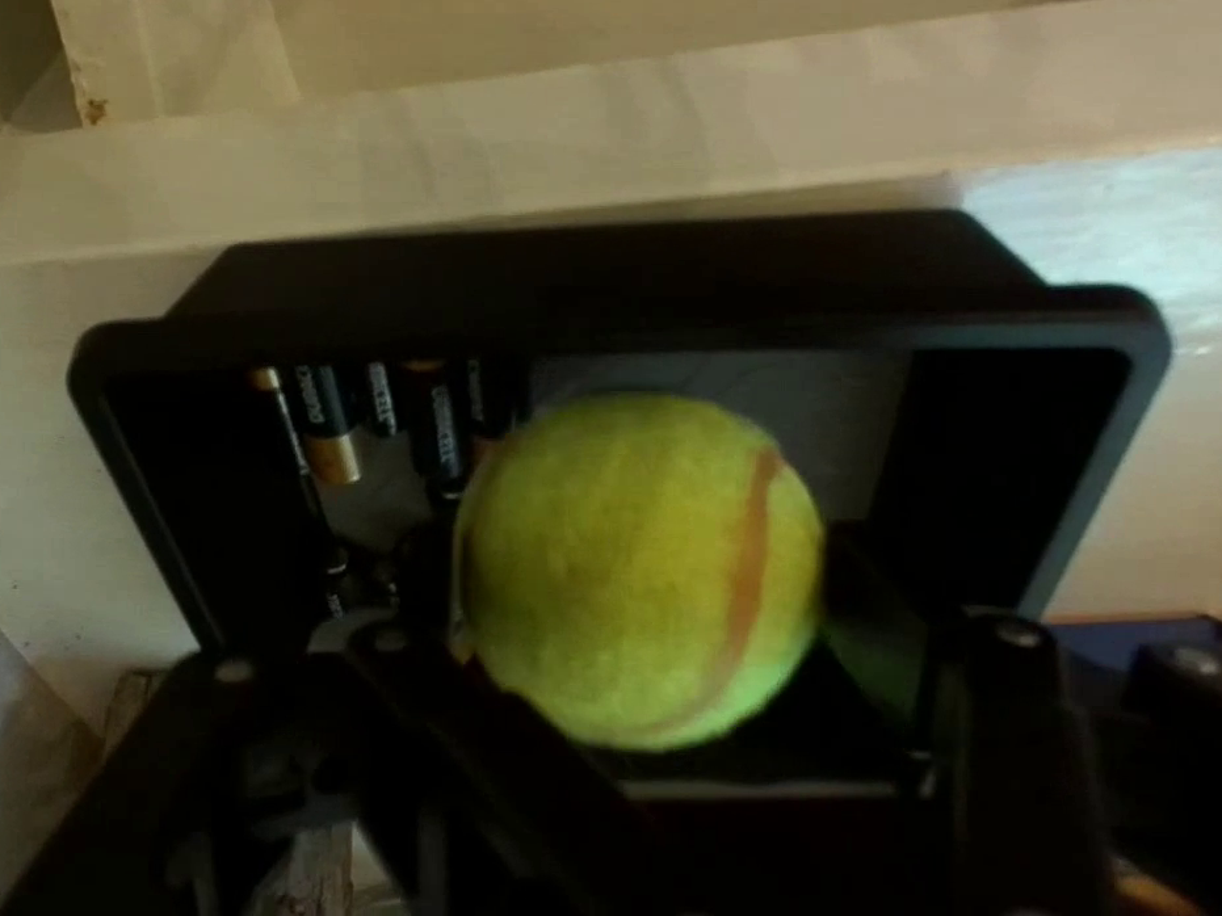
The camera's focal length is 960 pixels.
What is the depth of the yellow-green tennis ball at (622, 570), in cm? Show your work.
Actual size ≈ 5.9 cm
Edges: (456, 561), (818, 582)
Apparent size = √((818 − 456)² + (582 − 561)²) = 363 px
Distance = focal length × actual size / apparent size = 960 × 5.9 / 363 = 15.6 cm
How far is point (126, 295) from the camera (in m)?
0.200
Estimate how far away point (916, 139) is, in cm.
16.9
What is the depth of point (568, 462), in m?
0.155
